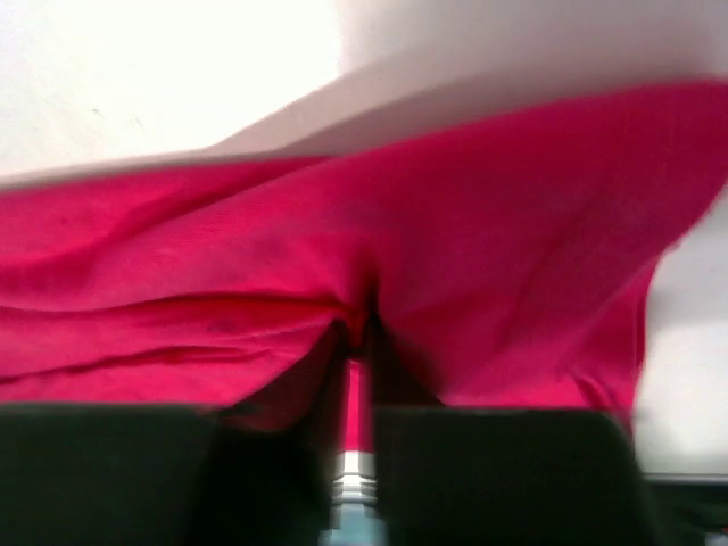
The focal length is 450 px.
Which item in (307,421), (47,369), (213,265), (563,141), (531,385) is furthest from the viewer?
(47,369)

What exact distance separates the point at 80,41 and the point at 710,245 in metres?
0.14

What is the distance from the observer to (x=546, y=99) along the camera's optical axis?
84 millimetres

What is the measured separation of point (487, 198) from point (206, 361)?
0.12 meters

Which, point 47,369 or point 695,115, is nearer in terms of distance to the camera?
point 695,115

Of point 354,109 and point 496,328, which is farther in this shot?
point 496,328

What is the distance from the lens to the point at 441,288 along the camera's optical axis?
12.4 centimetres

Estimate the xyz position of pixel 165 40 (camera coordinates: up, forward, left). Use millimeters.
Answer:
(44, 84, 39)

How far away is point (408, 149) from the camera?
3.72 inches

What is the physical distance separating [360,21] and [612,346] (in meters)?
0.12

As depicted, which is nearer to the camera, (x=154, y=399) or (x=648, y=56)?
(x=648, y=56)

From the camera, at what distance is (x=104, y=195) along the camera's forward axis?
0.12 m

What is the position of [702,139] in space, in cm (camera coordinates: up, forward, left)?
(2.5, 8.5, -6.3)

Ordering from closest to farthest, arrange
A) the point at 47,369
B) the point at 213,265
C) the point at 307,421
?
the point at 307,421, the point at 213,265, the point at 47,369

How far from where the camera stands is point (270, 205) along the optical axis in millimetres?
108

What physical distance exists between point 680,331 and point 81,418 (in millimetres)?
154

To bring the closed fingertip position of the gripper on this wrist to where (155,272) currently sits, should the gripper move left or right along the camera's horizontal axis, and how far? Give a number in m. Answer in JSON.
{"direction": "left", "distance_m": 0.058}

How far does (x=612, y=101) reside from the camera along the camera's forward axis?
0.268 ft

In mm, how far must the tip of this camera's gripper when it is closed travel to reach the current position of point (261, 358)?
41

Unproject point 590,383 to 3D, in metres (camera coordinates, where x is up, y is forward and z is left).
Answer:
(-0.039, 0.153, -0.075)

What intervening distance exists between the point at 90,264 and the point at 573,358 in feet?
0.50

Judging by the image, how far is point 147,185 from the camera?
112mm

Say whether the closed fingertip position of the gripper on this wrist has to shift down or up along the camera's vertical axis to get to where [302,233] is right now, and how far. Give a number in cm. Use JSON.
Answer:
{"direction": "up", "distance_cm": 2.8}

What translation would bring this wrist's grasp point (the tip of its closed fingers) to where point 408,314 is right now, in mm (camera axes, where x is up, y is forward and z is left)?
(5, -16, -16)

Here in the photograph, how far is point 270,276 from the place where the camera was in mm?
131

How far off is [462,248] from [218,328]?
82 mm

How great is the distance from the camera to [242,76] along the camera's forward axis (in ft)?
0.29
